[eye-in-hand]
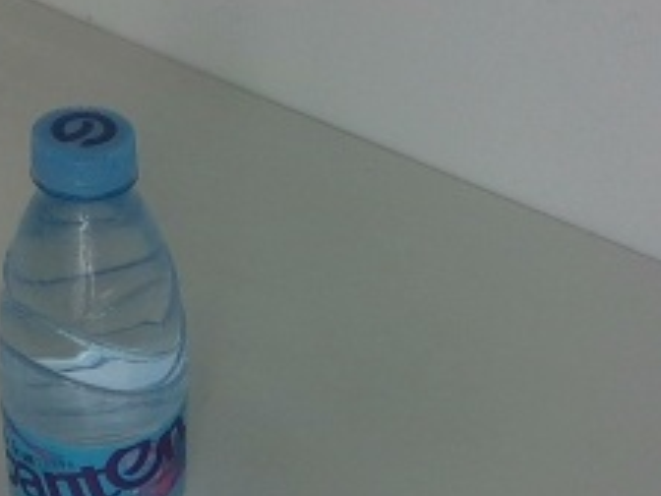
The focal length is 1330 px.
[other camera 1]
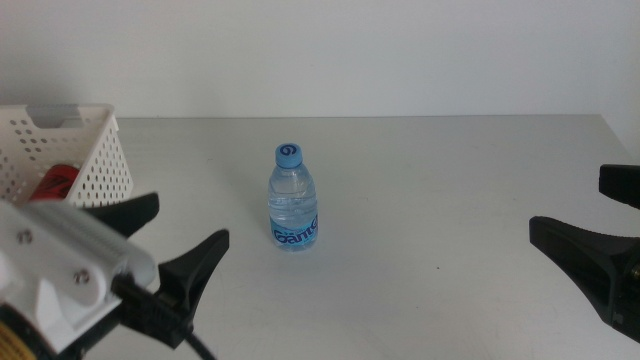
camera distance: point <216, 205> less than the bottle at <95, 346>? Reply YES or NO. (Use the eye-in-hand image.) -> NO
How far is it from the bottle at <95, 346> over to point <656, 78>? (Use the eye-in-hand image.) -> 0.308 m
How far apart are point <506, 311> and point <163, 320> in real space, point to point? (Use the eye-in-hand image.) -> 0.227 m
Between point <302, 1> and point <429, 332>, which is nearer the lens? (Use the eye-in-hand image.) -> point <429, 332>
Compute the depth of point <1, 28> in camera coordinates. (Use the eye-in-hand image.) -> 0.793 m
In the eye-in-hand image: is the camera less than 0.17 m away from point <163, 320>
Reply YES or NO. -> NO
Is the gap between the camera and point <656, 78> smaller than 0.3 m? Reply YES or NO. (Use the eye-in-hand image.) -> NO
